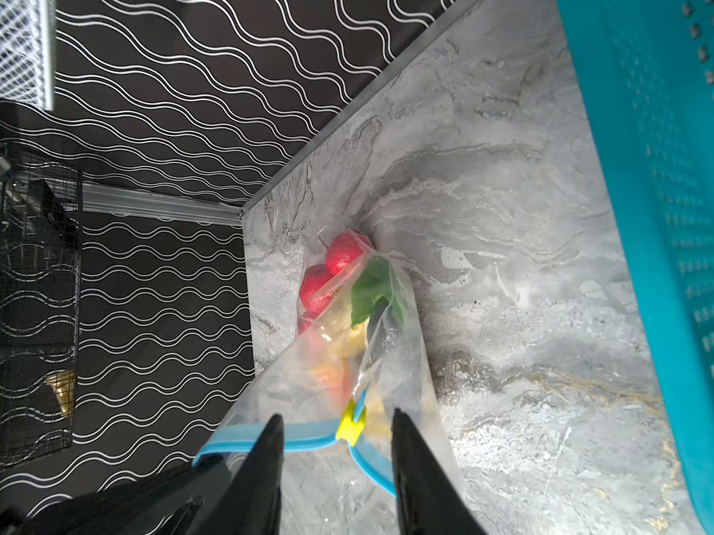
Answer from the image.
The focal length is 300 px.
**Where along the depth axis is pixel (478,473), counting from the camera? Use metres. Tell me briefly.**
Somewhere near 0.289 m.

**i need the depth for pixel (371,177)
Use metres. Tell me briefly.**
About 0.386 m.

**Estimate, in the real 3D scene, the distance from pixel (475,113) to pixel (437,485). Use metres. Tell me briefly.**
~0.307 m

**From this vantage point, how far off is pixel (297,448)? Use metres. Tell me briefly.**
It's about 0.117 m away.

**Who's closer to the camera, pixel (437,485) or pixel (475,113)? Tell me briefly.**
Going with pixel (437,485).

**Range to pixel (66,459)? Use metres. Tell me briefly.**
I'd say 0.435 m.

